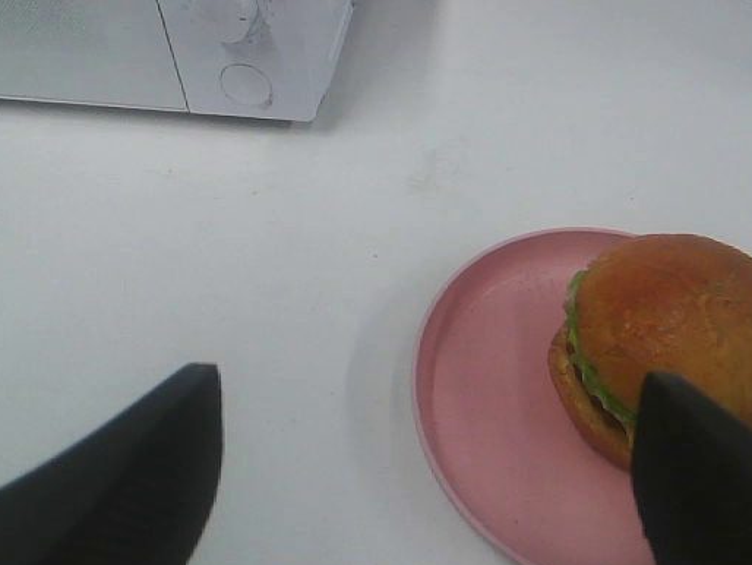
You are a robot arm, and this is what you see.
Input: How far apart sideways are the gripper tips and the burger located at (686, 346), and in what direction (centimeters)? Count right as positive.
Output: 10.5
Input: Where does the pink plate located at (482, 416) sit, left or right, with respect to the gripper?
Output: right
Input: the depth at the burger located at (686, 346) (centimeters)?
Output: 29.7
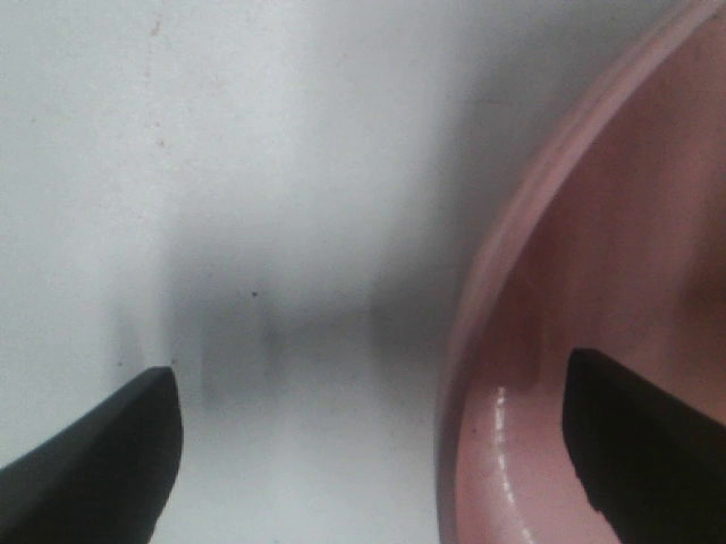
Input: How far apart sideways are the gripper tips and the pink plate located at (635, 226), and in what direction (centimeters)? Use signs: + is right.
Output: 5.6
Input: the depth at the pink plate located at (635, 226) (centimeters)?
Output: 11.7
